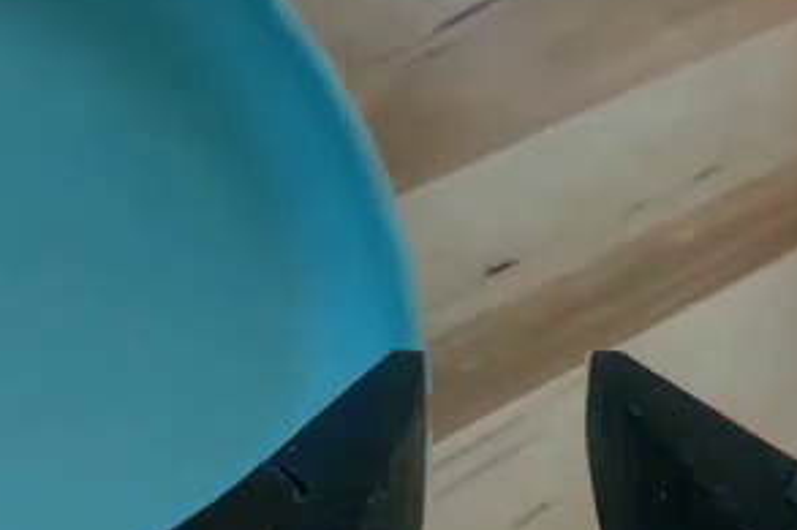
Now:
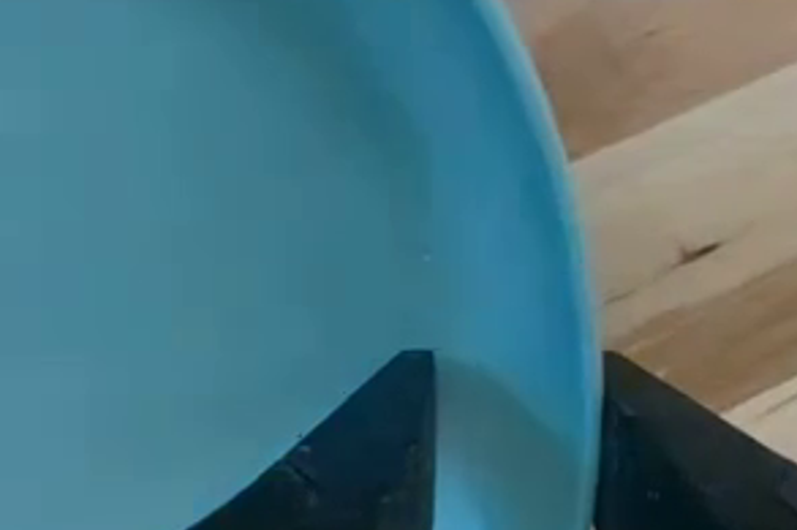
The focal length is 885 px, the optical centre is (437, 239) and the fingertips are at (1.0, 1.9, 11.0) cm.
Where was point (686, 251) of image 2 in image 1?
[490, 267]
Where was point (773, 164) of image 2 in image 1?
[554, 199]
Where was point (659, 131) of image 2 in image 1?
[465, 173]
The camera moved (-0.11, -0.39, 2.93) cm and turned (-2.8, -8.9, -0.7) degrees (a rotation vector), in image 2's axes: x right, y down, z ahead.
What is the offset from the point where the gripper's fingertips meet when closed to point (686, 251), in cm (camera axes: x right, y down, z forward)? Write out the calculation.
In image 1: (490, 267)
Lens distortion: small
Without the rotation = (490, 267) rotated by (2.8, 8.9, 0.7) degrees = (630, 225)
Disparity in x = 630 - 686 = -56 px
Pixels from centre = 630 - 437 = 193 px
Depth = (focal length × move right - pixels from centre × move ahead) / disparity = (885 × (-0.11) - 193 × 2.93) / (-56) = (-97.35 - 565.49) / (-56) = -662.84 / (-56) = 11.8 cm
Right of the camera = (x - centre x) × depth / focal length = (686 - 437) × 11.8 / 885 = 3.3 cm
Down from the camera = (y - centre y) × depth / focal length = (251 - 239) × 11.8 / 885 = 0.2 cm
From the fingertips = (right, down, depth) - fingertips = (3.3, 0.2, 11.8) - (1.0, 1.9, 11.0) = (2.3, -1.7, 0.8) cm
Between the fingers? maybe
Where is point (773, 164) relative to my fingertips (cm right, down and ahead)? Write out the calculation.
In image 1: (554, 199)
Lens distortion: small
Without the rotation = (554, 199) rotated by (2.8, 8.9, 0.7) degrees = (699, 156)
Disparity in x = 699 - 773 = -74 px
Pixels from centre = 699 - 437 = 262 px
Depth = (focal length × move right - pixels from centre × move ahead) / disparity = (885 × (-0.11) - 262 × 2.93) / (-74) = (-97.35 - 767.66) / (-74) = -865.01 / (-74) = 11.7 cm
Right of the camera = (x - centre x) × depth / focal length = (773 - 437) × 11.7 / 885 = 4.4 cm
Down from the camera = (y - centre y) × depth / focal length = (164 - 239) × 11.7 / 885 = -1.0 cm
From the fingertips = (right, down, depth) - fingertips = (4.4, -1.0, 11.7) - (1.0, 1.9, 11.0) = (3.4, -2.9, 0.7) cm
Between the fingers? no
